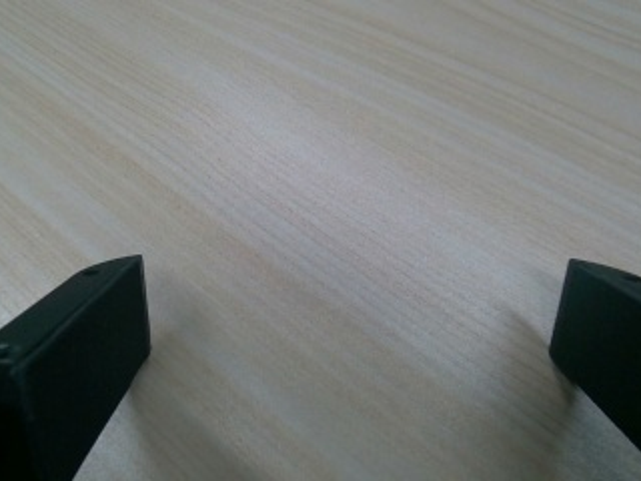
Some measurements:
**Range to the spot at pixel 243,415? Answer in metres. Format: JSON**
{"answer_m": 0.093}

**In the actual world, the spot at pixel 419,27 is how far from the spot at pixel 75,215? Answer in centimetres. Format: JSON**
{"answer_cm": 12.5}

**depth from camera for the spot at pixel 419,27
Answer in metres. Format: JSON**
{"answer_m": 0.150}

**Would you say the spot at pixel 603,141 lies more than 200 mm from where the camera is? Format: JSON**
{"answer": false}

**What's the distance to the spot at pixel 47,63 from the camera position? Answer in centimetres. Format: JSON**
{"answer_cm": 13.9}

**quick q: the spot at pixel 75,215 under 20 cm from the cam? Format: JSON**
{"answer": true}

